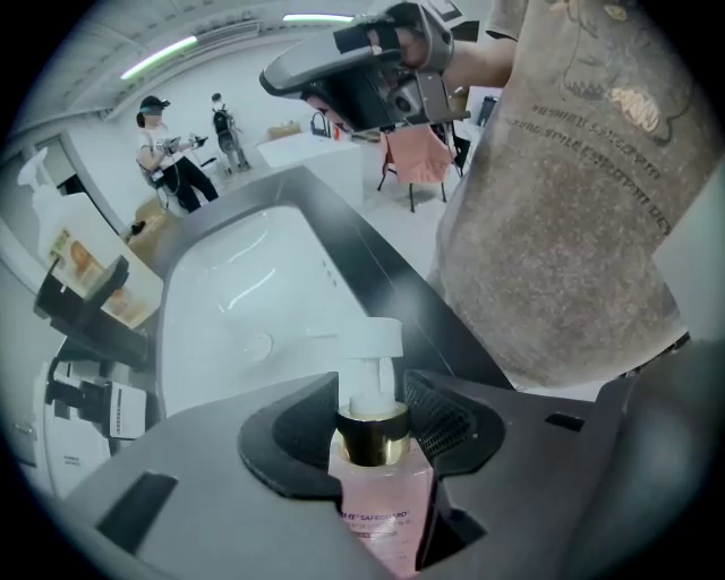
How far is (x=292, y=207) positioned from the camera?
12.50 inches

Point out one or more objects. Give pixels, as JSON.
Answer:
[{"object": "pink bottle", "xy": [380, 501]}, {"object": "labelled bottle", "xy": [85, 256]}]

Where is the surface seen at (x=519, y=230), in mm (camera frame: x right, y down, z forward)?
(155, -60, 138)

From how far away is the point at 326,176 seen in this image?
4.193ft

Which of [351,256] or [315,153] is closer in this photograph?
[351,256]

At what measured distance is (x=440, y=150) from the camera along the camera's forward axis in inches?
44.14

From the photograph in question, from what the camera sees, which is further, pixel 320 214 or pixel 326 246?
pixel 320 214

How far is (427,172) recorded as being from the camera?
1.333 metres

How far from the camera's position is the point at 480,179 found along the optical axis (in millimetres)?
170

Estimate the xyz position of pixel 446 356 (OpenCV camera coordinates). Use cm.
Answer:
(8.6, 7.4, 17.2)

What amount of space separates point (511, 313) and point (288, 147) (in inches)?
83.86

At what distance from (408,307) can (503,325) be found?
120 mm

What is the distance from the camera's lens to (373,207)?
1.635m

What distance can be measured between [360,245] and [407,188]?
6.420 feet

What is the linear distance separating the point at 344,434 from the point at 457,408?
5.9 centimetres

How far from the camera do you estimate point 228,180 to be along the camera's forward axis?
2577mm

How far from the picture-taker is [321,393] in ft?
0.238

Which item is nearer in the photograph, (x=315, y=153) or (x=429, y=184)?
(x=315, y=153)
